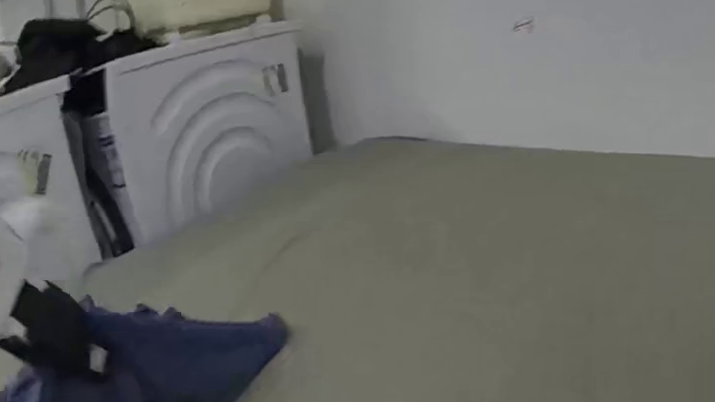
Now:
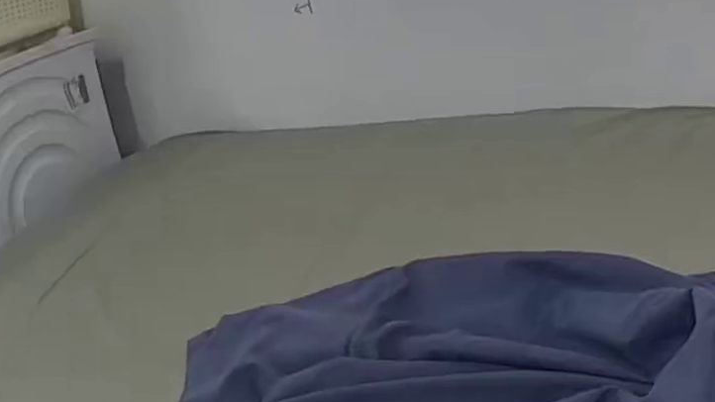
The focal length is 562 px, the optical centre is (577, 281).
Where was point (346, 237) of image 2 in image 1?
[599, 274]
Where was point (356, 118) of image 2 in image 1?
[566, 144]
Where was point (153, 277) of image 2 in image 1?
[380, 285]
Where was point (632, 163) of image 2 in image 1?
out of view
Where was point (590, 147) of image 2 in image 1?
out of view
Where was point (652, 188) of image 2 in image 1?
out of view
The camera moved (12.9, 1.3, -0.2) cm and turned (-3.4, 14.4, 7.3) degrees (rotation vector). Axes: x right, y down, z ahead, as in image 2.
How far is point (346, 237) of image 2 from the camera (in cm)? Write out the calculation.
Match in image 1: (599, 274)
Lens distortion: too large to triangulate
Estimated depth ≈ 60.0 cm
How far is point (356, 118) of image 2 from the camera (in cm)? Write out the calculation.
Match in image 1: (566, 144)
Lens distortion: too large to triangulate
Estimated depth ≈ 119.2 cm
